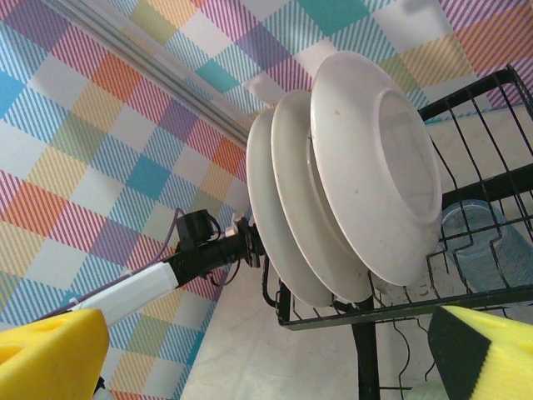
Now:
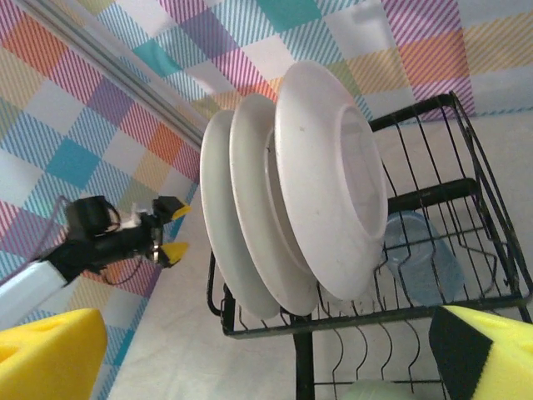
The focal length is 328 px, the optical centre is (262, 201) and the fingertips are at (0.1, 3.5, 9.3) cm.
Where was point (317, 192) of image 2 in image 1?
[355, 172]
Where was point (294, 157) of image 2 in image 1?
[329, 139]
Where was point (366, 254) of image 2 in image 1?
[416, 237]
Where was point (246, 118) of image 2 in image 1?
[287, 111]
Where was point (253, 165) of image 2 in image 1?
[294, 153]
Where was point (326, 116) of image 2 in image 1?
[363, 100]
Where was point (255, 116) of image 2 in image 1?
[296, 108]
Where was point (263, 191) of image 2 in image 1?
[305, 177]
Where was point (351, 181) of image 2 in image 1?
[394, 163]
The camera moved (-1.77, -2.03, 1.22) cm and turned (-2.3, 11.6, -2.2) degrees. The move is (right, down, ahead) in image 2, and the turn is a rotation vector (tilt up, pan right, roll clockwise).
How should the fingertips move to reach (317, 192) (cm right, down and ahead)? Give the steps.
In image 1: (355, 172)
Lens distortion: small
Corrected for the turn = (355, 172) rotated by (2.3, -11.6, 2.2) degrees = (288, 162)
Disparity in y = 162 - 192 = -30 px
Pixels from centre = 162 - 201 = -39 px
Depth = (focal length * move down - pixels from centre * move ahead) / disparity = (328 * (-2.03) - (-39) * 1.22) / (-30) = (-665.84 - (-47.58)) / (-30) = -618.26 / (-30) = 20.6 cm
Right of the camera = (x - centre x) * depth / focal length = (317 - 262) * 20.6 / 328 = 3.5 cm
Down from the camera = (y - centre y) * depth / focal length = (192 - 201) * 20.6 / 328 = -0.6 cm
Offset = (right, down, depth) - fingertips = (3.5, -0.6, 20.6) - (0.1, 3.5, 9.3) = (3.4, -4.1, 11.3) cm
Is that point where the fingertips would close? no
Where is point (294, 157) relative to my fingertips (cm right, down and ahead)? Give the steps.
In image 1: (329, 139)
Lens distortion: small
Corrected for the turn = (329, 139) rotated by (2.3, -11.6, 2.2) degrees = (264, 128)
Disparity in x = 264 - 294 = -30 px
Pixels from centre = 264 - 262 = 2 px
Depth = (focal length * move right - pixels from centre * move ahead) / disparity = (328 * (-1.77) - 2 * 1.22) / (-30) = (-580.56 - 2.44) / (-30) = -583 / (-30) = 19.4 cm
Right of the camera = (x - centre x) * depth / focal length = (294 - 262) * 19.4 / 328 = 1.9 cm
Down from the camera = (y - centre y) * depth / focal length = (157 - 201) * 19.4 / 328 = -2.6 cm
Offset = (right, down, depth) - fingertips = (1.9, -2.6, 19.4) - (0.1, 3.5, 9.3) = (1.8, -6.1, 10.1) cm
Is that point where the fingertips would close? no
